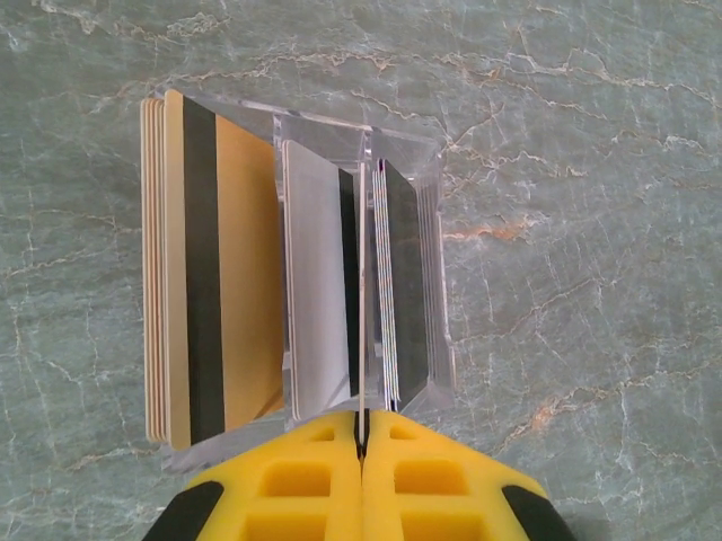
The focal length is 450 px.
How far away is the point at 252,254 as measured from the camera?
0.435 ft

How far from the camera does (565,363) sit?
0.797ft

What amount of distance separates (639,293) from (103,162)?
0.294 m

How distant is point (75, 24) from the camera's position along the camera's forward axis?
0.169m

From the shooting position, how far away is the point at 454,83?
9.16 inches

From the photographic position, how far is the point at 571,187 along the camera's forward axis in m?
0.257

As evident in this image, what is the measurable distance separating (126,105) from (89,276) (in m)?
0.069

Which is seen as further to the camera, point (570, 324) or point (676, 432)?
point (676, 432)

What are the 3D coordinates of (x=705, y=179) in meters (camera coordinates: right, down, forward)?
(0.243, -0.064, 0.305)

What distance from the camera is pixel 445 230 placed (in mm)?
222

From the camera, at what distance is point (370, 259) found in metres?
0.153

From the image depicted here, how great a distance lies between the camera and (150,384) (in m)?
0.103

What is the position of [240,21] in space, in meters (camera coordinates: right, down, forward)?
(-0.050, -0.110, 0.193)

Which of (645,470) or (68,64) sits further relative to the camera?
(645,470)

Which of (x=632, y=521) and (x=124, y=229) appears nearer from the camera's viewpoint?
(x=124, y=229)

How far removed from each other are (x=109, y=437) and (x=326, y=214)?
0.113 meters

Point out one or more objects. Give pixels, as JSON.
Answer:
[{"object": "clear slotted stand", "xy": [434, 281]}]

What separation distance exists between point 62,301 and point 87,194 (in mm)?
41
